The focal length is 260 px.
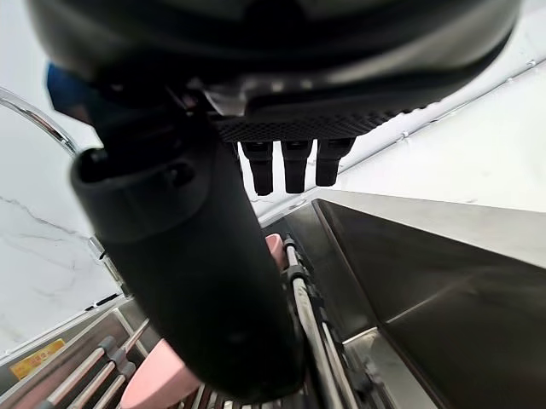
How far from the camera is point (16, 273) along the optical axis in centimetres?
50.1

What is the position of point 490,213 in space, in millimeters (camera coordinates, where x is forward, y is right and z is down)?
(115, 96, 3)

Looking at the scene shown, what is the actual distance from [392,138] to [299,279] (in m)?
0.43

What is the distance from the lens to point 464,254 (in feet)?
0.36

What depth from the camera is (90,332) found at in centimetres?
31.5

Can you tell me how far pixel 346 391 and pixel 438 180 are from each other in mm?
480

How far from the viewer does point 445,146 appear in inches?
17.87

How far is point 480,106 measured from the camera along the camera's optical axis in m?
0.45

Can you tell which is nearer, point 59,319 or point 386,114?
point 386,114

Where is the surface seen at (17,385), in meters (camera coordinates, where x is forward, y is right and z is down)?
(0.220, -0.241, 0.165)

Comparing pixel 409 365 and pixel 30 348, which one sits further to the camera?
pixel 30 348

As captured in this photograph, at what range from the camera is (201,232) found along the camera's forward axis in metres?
0.05

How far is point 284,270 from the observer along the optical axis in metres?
0.14

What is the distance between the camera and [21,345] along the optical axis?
0.52 m

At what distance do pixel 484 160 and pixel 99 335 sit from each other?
0.66 m

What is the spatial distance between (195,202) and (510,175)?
58.1 centimetres

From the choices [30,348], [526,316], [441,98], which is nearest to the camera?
[441,98]

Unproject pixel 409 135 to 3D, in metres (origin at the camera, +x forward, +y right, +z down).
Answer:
(0.466, 0.241, -0.133)

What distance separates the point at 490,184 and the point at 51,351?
0.79 metres

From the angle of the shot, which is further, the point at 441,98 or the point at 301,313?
the point at 301,313

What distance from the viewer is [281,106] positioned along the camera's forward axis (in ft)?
0.18

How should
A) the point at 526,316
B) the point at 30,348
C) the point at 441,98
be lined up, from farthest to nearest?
the point at 30,348
the point at 526,316
the point at 441,98

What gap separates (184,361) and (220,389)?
0.042ft
